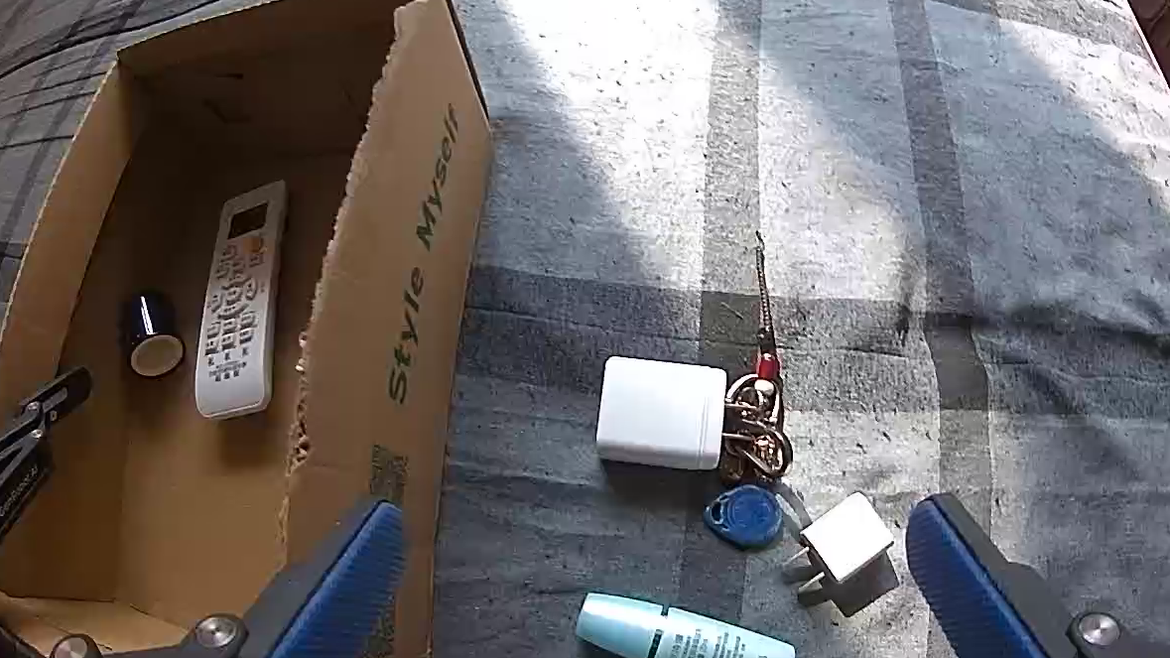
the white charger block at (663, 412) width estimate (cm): 5.0
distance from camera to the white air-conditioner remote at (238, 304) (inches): 10.0
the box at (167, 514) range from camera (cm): 23.7
